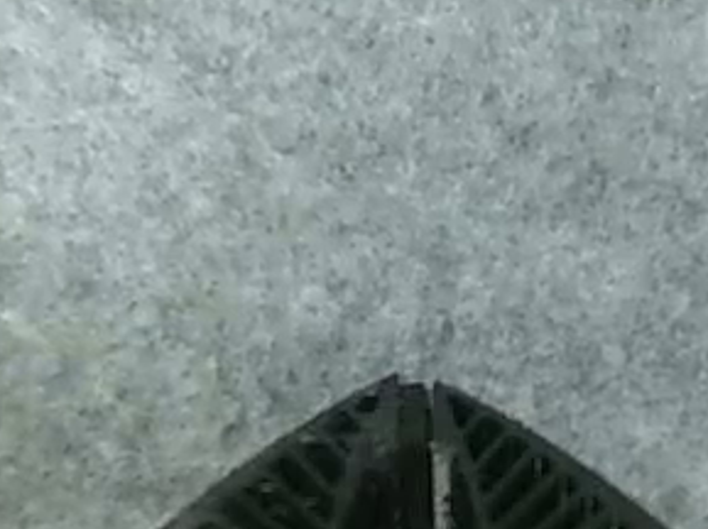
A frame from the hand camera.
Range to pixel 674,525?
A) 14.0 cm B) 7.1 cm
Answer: A
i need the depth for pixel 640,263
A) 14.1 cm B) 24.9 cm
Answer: A
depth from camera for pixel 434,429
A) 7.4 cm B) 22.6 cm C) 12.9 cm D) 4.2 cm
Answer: C
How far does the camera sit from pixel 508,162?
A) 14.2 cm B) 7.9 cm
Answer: A
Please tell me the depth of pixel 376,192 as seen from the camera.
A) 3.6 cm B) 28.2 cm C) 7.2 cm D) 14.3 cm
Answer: D
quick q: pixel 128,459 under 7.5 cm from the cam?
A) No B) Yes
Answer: A
